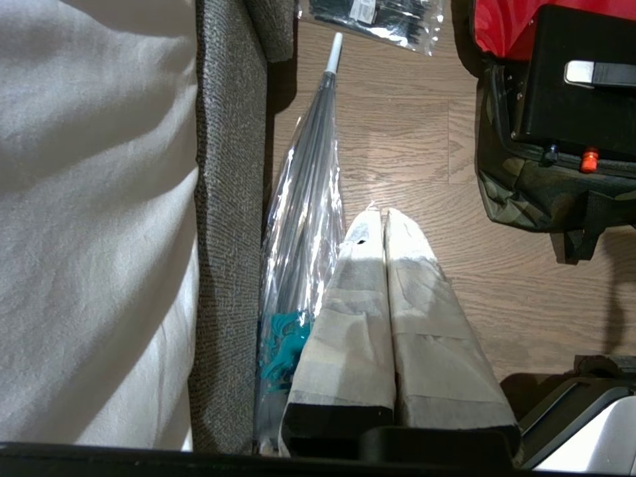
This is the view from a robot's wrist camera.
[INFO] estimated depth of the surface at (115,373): 207 mm
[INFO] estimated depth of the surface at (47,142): 166 mm
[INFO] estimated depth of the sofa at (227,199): 379 mm
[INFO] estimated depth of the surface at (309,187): 611 mm
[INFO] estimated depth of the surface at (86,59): 186 mm
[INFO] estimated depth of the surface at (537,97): 488 mm
